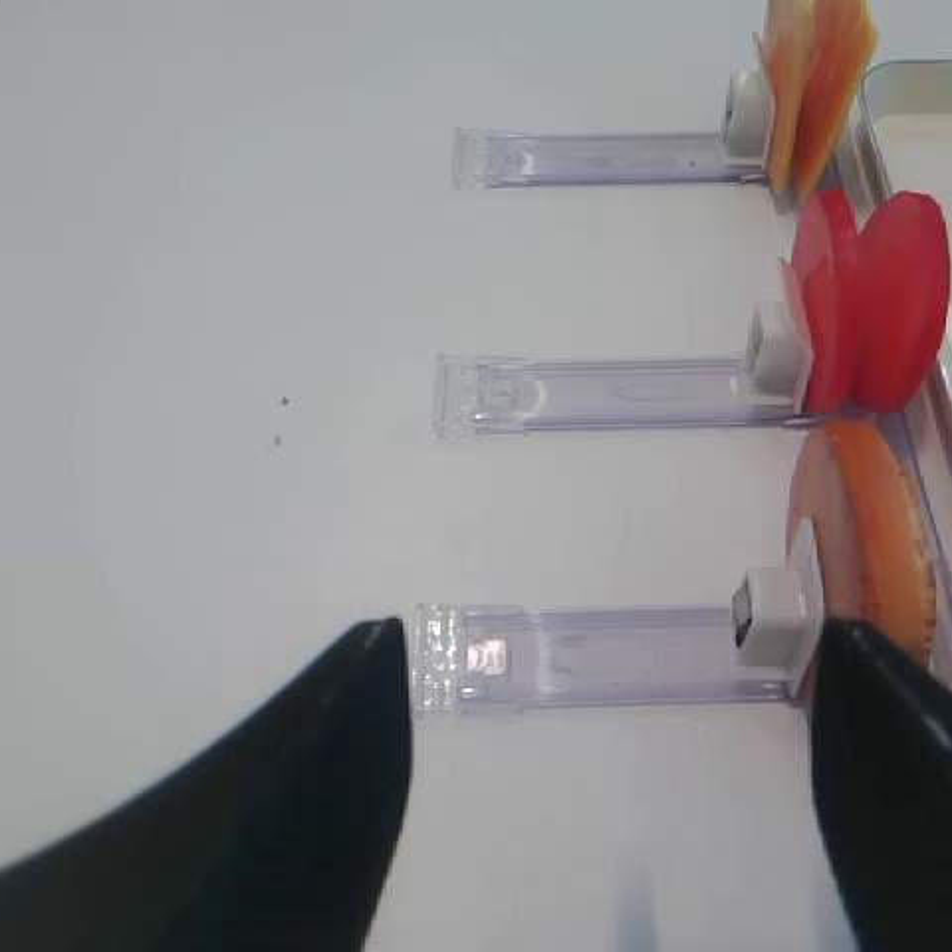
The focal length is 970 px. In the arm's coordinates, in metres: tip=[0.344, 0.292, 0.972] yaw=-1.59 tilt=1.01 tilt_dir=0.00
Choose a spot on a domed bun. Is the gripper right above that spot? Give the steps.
Domed bun: at (877, 546)
Spot straight below the gripper: (625, 943)
Error right in the image: about 0.068 m
Error up in the image: about 0.075 m
Image right, in the arm's axes = (cos(yaw), sin(yaw)) = (cos(-1.59), sin(-1.59)) = (-0.019, -1.000)
Image up, in the arm's axes = (-sin(yaw), cos(yaw)) = (1.000, -0.019)
Move = error right * image right + error up * image up = 0.068 * (-0.019, -1.000) + 0.075 * (1.000, -0.019) = (0.074, -0.069) m
Goal = tip + move = (0.344, 0.292) + (0.074, -0.069) = (0.418, 0.223) m
Distance to move = sqrt(0.074^2 + (-0.069)^2) = 0.101 m
Lined up (within 0.02 m)? 0.101 >= 0.02, so no
